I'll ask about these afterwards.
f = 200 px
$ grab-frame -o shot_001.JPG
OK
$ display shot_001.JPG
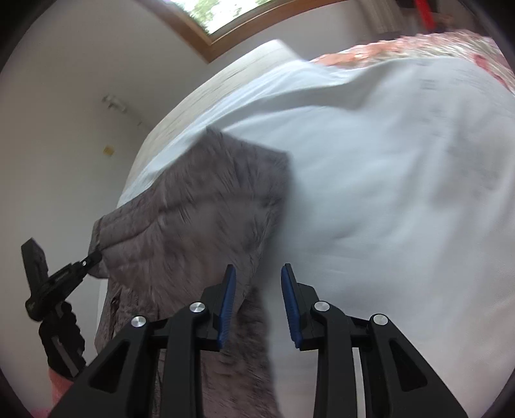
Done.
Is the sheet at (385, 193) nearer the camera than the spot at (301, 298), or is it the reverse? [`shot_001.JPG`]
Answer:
The spot at (301, 298), by the look of it.
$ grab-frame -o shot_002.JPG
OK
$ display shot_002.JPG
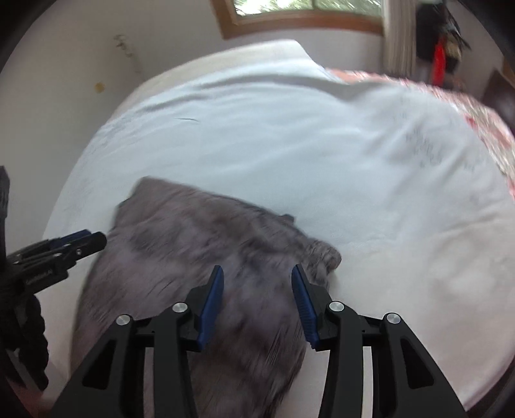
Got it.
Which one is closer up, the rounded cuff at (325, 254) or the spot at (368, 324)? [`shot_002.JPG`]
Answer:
The spot at (368, 324) is closer to the camera.
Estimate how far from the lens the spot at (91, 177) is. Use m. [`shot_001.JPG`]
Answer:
The depth is 1.091 metres.
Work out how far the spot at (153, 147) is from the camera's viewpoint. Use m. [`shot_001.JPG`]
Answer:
The camera is 0.772 metres from the spot at (153, 147).
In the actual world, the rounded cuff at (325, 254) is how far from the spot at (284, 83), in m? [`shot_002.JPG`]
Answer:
My estimate is 0.419 metres.
